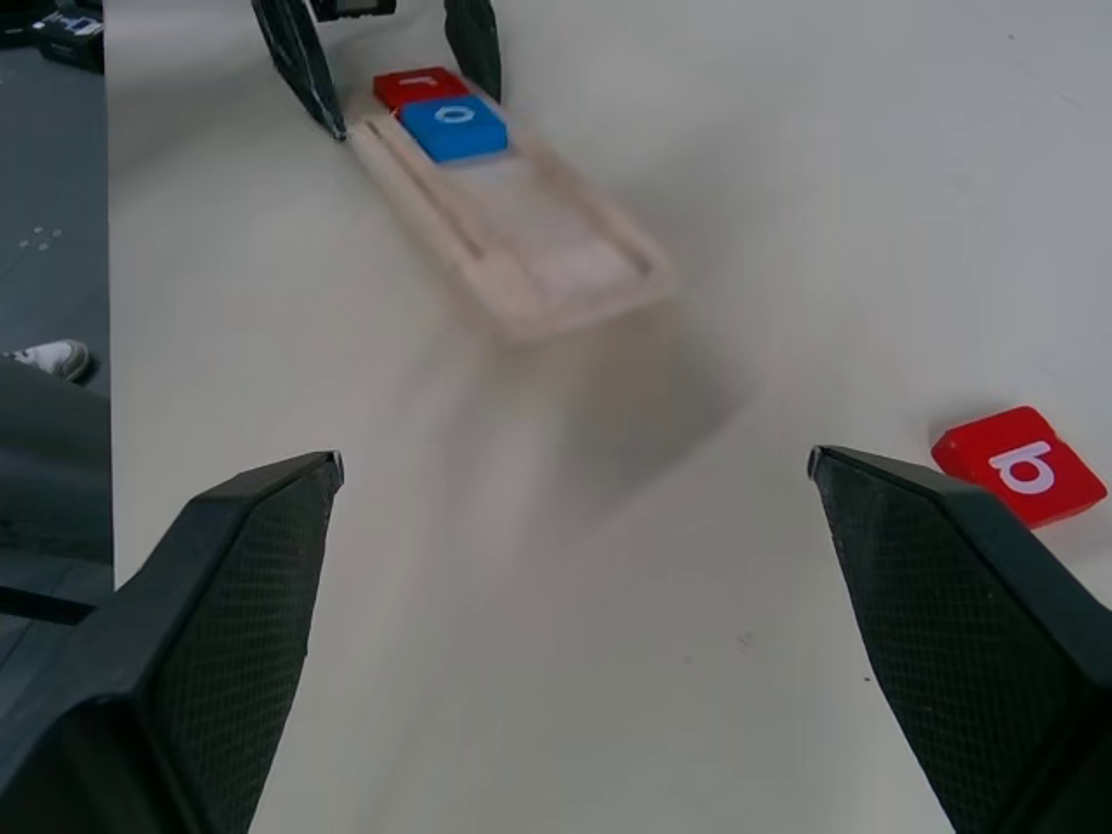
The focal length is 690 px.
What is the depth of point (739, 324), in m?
0.197
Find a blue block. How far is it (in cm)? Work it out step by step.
Pixel: (457, 129)
Edges: (412, 135), (501, 120)
Size in pixels = sqrt((501 - 412)^2 + (135 - 120)^2) = 90 px
Physical size: about 3.1 cm
Distance from the camera = focal length * physical size / size in pixels = 690 * 3.1 / 90 = 23.8 cm
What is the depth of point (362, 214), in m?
0.230
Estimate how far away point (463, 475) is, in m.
0.180
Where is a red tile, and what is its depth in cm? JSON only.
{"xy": [1010, 452], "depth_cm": 16.1}
